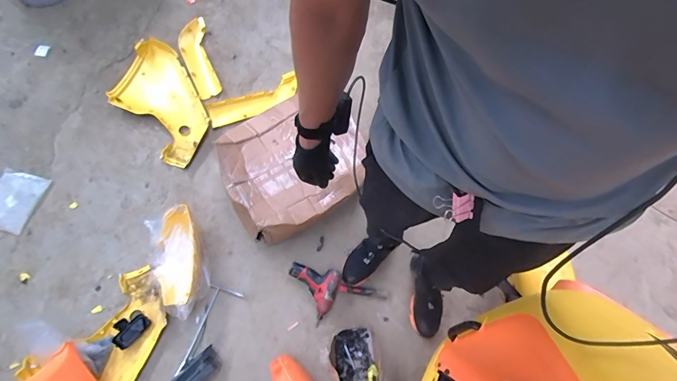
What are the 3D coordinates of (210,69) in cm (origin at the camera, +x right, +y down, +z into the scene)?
(-55.7, -52.9, 151.0)

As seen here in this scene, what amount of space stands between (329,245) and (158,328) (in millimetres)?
614

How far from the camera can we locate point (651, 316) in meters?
1.26

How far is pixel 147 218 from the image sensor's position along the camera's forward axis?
1.26 m

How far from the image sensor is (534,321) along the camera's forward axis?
62.0 centimetres

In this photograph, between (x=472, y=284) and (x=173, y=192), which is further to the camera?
(x=173, y=192)

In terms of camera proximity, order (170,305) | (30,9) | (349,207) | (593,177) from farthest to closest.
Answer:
(30,9) → (349,207) → (170,305) → (593,177)

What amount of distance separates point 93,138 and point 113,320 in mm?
728

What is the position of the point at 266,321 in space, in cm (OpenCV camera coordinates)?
(-23.9, 43.3, 114.9)

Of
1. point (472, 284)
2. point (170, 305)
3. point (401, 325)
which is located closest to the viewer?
point (472, 284)

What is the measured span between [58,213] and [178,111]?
57.4cm

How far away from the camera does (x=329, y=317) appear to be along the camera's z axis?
115.6 cm

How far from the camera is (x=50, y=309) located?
1108 mm

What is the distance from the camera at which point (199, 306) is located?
3.657 feet

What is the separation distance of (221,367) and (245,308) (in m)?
0.19

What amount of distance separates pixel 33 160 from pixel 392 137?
1537 millimetres

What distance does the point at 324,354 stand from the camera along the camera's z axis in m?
1.11

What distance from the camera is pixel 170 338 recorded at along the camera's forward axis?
112.3 cm

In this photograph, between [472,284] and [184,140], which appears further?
[184,140]

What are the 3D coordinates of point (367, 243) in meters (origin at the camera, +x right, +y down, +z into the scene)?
(0.099, 0.185, 1.197)

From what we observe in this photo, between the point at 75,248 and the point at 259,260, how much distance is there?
0.65 m

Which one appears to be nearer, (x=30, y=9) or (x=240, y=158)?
(x=240, y=158)

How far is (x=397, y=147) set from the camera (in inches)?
16.60
